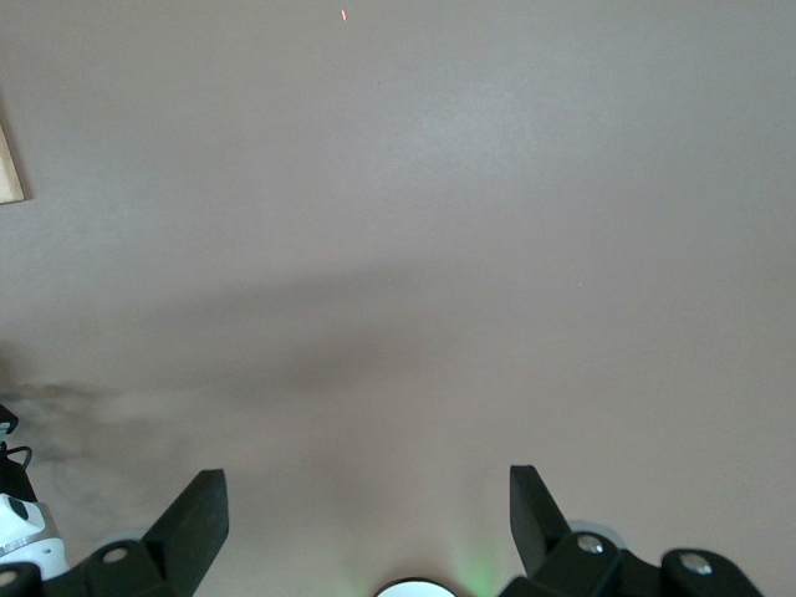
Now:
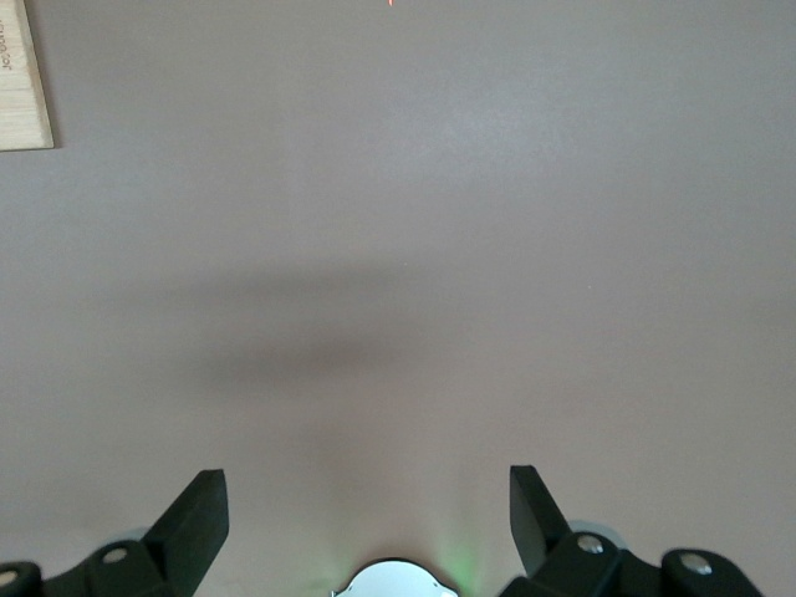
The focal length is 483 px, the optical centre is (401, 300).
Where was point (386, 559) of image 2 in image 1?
[403, 579]
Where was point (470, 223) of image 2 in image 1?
[451, 231]
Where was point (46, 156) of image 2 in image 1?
[18, 208]
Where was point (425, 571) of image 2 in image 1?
[445, 589]
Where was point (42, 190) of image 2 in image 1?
[18, 243]
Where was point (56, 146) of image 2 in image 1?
[26, 198]
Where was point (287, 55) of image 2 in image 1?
[247, 82]
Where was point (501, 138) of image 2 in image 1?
[473, 142]
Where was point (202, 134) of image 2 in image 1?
[170, 171]
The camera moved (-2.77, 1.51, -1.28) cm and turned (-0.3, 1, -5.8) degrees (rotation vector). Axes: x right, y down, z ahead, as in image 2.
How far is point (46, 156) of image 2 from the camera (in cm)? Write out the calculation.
Same point in image 1: (18, 208)
Lens distortion: small
Without the rotation = (18, 208) rotated by (0.3, -1, 5.8) degrees = (15, 165)
Shift in x = 15 - 46 = -31 px
Pixels from centre = 15 - 401 = -386 px
Depth = (focal length · move right - pixels from centre · move ahead) / shift = (483 · (-2.77) - (-386) · (-1.28)) / (-31) = (-1337.91 - 494.08) / (-31) = -1831.99 / (-31) = 59.1 cm
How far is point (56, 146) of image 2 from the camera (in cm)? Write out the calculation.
Same point in image 1: (26, 198)
Lens distortion: small
Without the rotation = (26, 198) rotated by (0.3, -1, 5.8) degrees = (24, 156)
Shift in x = 24 - 56 = -32 px
Pixels from centre = 24 - 401 = -377 px
Depth = (focal length · move right - pixels from centre · move ahead) / shift = (483 · (-2.77) - (-377) · (-1.28)) / (-32) = (-1337.91 - 482.56) / (-32) = -1820.47 / (-32) = 56.9 cm
